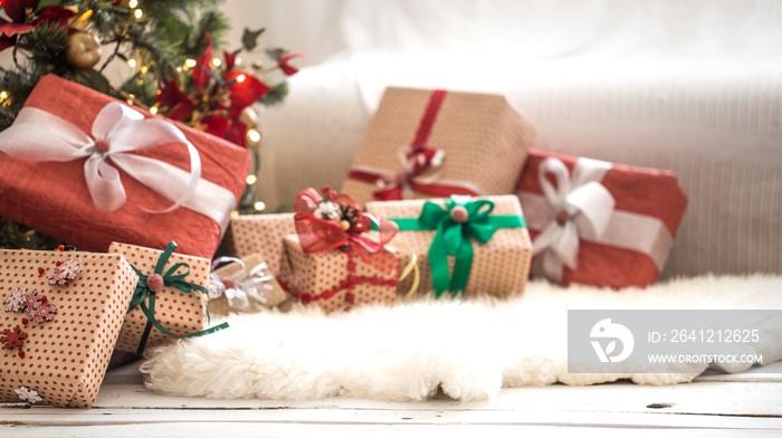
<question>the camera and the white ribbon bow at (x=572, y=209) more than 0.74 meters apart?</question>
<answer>yes</answer>
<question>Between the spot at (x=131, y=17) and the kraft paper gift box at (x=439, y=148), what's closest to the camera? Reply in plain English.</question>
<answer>Measured from the camera, the closer of the spot at (x=131, y=17) and the kraft paper gift box at (x=439, y=148) is the spot at (x=131, y=17).</answer>
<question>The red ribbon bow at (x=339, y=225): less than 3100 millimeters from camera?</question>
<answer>yes</answer>
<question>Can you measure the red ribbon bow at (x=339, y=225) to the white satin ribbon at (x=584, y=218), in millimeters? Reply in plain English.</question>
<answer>The distance separating the red ribbon bow at (x=339, y=225) and the white satin ribbon at (x=584, y=218) is roughly 394 millimeters.</answer>
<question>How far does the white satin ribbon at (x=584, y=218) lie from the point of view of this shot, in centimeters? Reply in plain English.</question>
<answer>Measured from the camera, the white satin ribbon at (x=584, y=218) is 155.5 centimeters away.</answer>
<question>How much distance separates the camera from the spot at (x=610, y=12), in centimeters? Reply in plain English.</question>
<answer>In this image, the depth of the spot at (x=610, y=12) is roughly 179.4 centimeters.</answer>
